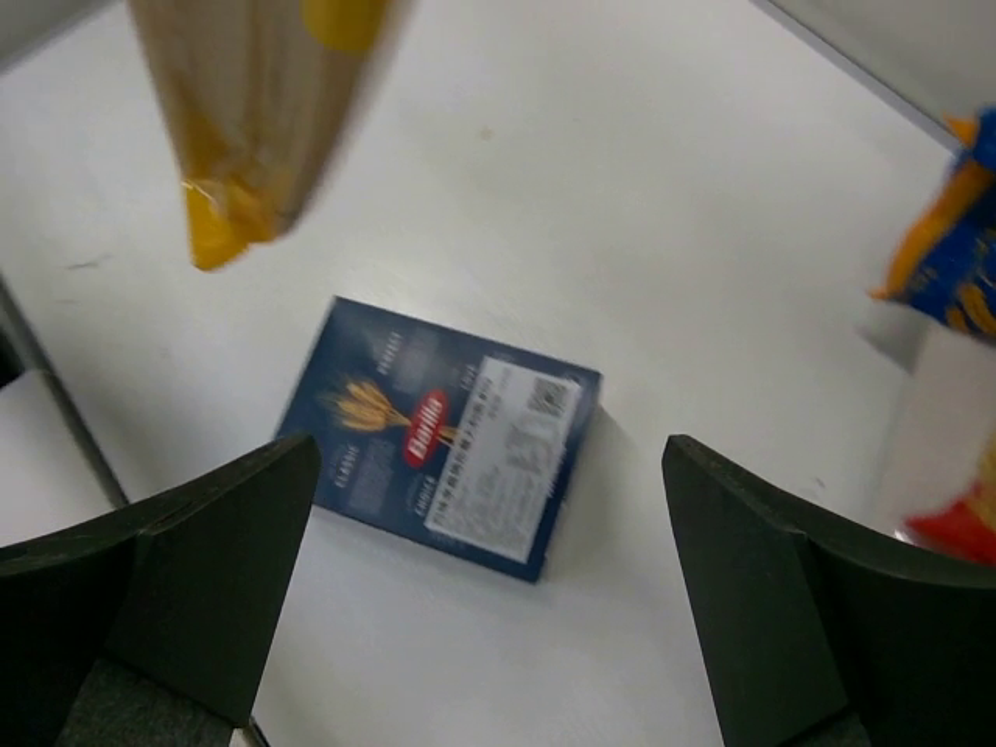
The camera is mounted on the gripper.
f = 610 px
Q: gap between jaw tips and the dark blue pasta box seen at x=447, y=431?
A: 9.7 in
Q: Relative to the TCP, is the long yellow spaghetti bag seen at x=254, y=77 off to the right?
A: No
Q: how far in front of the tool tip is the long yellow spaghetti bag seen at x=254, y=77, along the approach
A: 3.6 in
